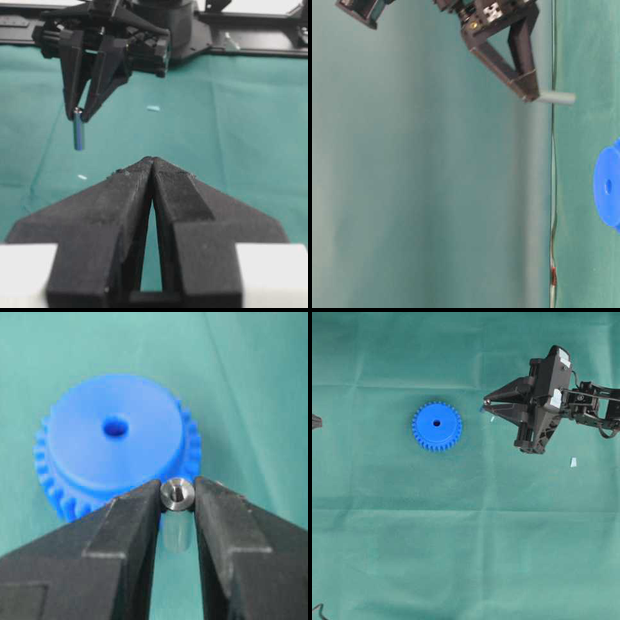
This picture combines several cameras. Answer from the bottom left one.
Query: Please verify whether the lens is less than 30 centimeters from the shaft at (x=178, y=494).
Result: yep
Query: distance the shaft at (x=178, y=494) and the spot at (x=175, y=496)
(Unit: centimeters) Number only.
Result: 0.1
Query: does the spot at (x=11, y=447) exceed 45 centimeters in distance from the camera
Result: nope
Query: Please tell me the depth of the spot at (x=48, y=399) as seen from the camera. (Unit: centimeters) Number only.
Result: 30.3
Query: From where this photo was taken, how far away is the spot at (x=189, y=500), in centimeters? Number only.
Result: 15.7
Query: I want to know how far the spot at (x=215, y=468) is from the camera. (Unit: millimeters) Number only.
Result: 280
